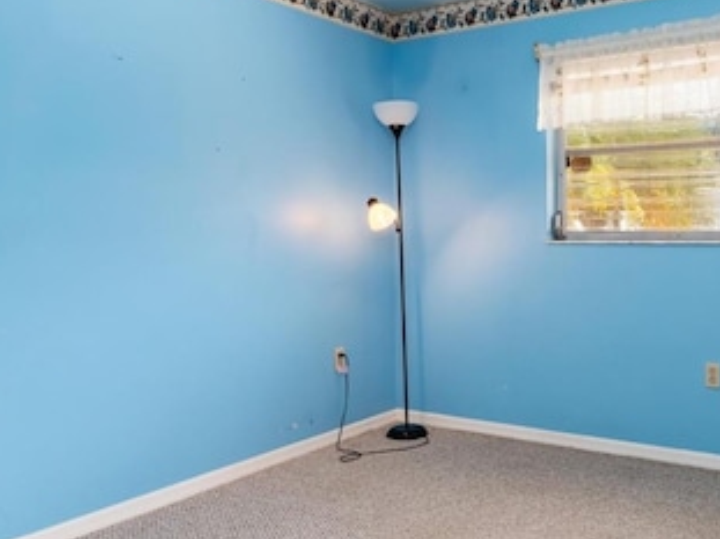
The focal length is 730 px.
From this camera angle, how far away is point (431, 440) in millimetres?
3800

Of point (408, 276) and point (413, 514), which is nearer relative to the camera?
point (413, 514)

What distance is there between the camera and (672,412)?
10.5 ft

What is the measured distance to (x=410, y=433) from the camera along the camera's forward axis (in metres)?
3.86

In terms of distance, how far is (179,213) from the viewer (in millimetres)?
3193

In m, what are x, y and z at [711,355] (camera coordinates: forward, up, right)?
(3.06, -0.39, 1.57)

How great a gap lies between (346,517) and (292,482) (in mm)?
490

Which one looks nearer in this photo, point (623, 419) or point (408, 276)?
point (623, 419)

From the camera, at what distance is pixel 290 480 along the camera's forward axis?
3.34 metres

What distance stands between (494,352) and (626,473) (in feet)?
3.21

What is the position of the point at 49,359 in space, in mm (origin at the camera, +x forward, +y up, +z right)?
(2812, -307, -1036)

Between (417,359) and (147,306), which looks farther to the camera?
(417,359)

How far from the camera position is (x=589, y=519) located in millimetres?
2651

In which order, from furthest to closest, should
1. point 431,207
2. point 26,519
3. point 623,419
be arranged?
point 431,207 > point 623,419 > point 26,519

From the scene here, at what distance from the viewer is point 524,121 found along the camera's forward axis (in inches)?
143

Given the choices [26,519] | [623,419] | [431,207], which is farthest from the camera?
[431,207]

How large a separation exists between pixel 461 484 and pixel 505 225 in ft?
4.40

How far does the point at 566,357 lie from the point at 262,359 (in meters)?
1.45

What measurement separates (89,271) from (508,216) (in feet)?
6.34

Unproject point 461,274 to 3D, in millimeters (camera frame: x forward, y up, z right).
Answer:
(3950, -25, 566)

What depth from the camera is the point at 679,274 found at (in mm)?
3138

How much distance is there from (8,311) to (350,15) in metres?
2.18

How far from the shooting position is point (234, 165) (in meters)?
3.38
